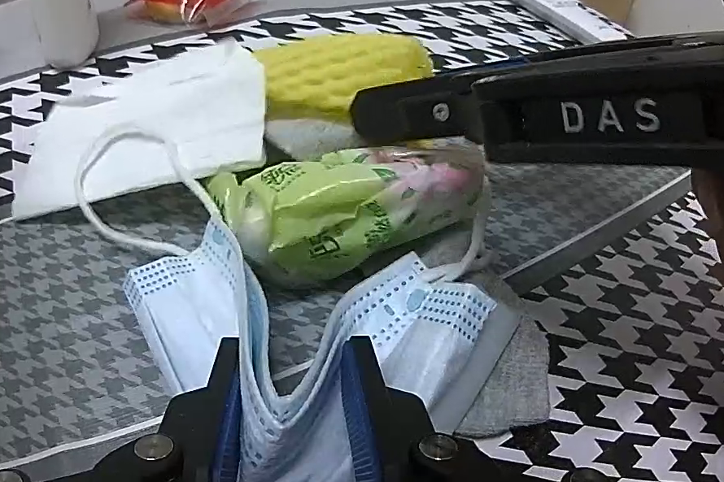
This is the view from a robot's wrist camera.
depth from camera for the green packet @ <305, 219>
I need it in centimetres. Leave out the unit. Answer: 13.8
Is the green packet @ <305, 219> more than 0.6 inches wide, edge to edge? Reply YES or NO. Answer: YES
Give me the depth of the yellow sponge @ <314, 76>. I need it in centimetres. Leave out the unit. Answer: 17.4
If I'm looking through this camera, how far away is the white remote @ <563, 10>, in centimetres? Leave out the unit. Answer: 34.2
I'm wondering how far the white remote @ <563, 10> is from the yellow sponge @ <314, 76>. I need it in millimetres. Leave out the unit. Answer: 299
